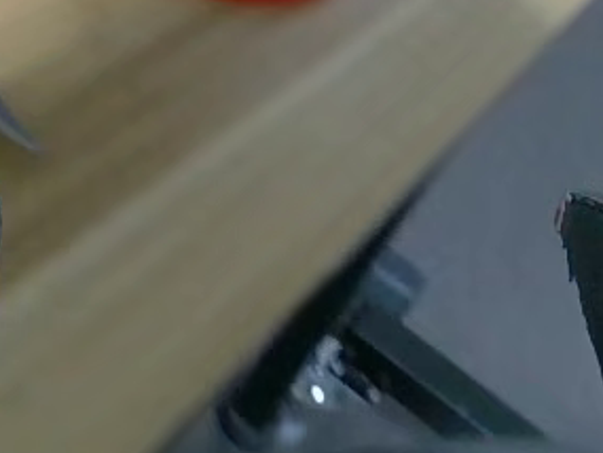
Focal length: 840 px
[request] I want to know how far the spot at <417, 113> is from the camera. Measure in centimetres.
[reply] 30.7 centimetres.
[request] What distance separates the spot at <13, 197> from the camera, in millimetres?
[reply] 223 millimetres.
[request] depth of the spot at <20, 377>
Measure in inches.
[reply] 7.6 inches.
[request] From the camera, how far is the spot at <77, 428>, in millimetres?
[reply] 192 millimetres.
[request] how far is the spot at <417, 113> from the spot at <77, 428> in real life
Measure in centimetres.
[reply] 17.3 centimetres.
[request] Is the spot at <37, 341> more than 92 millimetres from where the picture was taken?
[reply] Yes.
